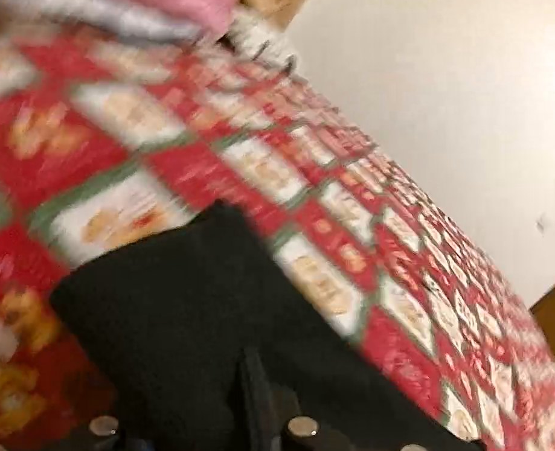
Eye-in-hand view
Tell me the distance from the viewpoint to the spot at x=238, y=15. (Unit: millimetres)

843

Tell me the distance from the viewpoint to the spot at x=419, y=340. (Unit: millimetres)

290

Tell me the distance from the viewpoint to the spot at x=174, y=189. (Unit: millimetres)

211

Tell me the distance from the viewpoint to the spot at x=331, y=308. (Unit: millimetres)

226

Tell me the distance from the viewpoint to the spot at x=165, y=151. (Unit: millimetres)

236

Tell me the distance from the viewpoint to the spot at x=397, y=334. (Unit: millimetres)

266

